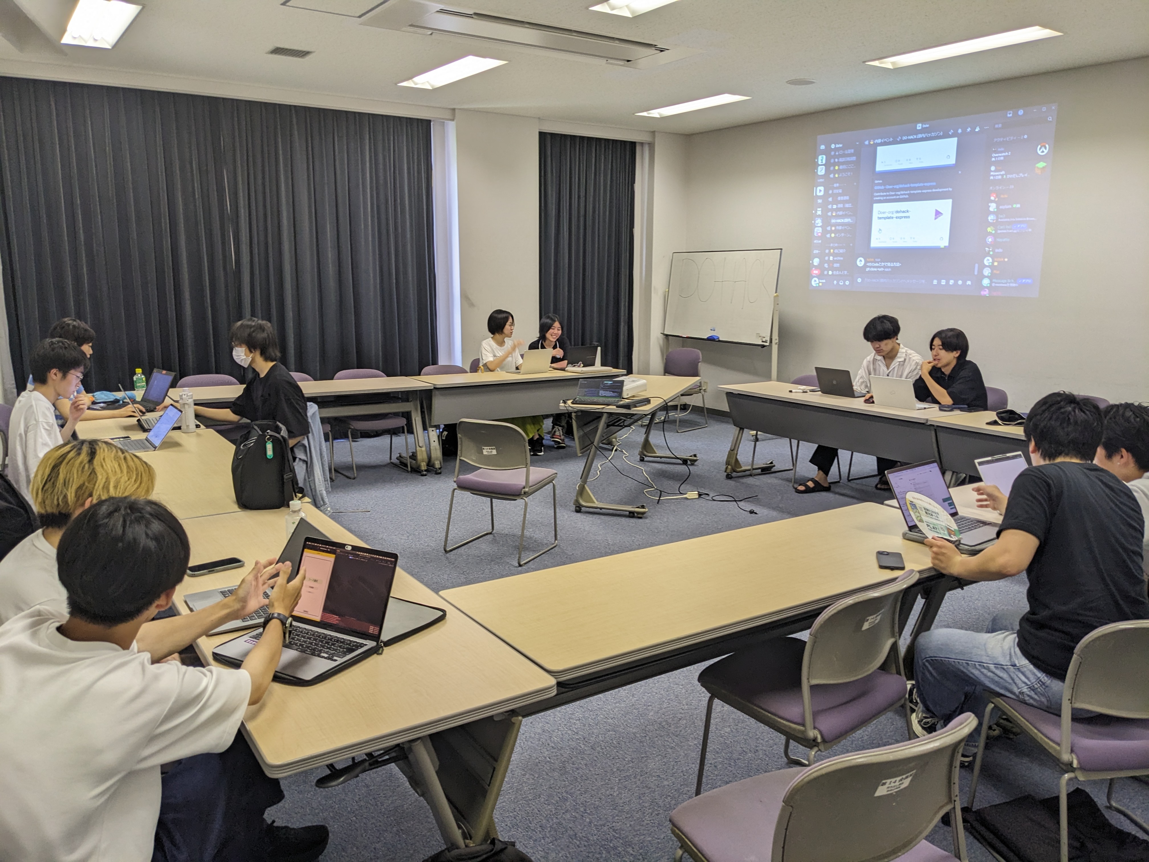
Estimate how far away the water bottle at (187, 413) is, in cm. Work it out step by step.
Edge pixels: (185, 388), (189, 432)
True size across the line of sight ≈ 23.9 cm
Apparent size = √((189 − 185)² + (432 − 388)²) = 44 px
Focal length ≈ 900 px
Distance from the camera = focal length × true size ÷ apparent size = 900 × 23.9 ÷ 44 = 488.9 cm
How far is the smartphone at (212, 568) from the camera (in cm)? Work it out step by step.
Edge pixels: (186, 572), (243, 561)
True size across the line of sight ≈ 17.5 cm
Apparent size = √((243 − 186)² + (572 − 561)²) = 58 px
Distance from the camera = focal length × true size ÷ apparent size = 900 × 17.5 ÷ 58 = 271.6 cm
